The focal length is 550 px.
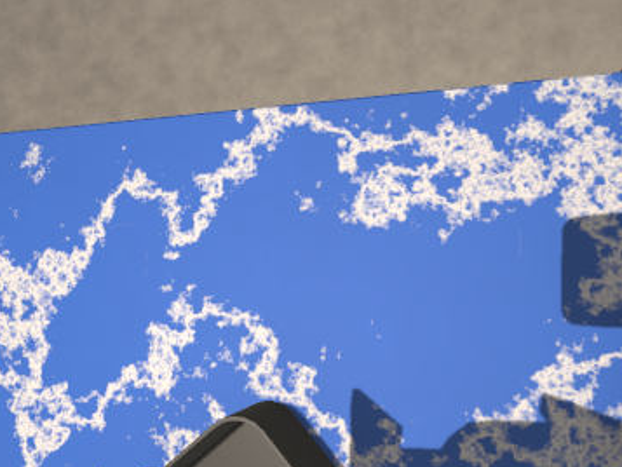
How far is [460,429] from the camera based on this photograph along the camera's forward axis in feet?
1.026

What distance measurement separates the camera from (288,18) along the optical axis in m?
1.319

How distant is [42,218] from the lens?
1.298 ft

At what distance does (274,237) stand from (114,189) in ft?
0.390

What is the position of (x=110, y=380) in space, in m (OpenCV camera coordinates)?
(-0.132, 0.098, 0.366)

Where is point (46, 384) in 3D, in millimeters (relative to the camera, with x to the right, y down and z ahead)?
(-178, 103, 375)

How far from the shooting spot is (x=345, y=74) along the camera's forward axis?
49.85 inches

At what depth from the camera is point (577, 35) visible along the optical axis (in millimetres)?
1167

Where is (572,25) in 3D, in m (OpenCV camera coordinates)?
(0.555, -0.438, 1.173)

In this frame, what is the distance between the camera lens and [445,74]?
1216 millimetres

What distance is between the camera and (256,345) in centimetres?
34.8

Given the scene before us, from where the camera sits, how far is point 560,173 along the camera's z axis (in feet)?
1.065

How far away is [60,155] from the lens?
0.400 meters
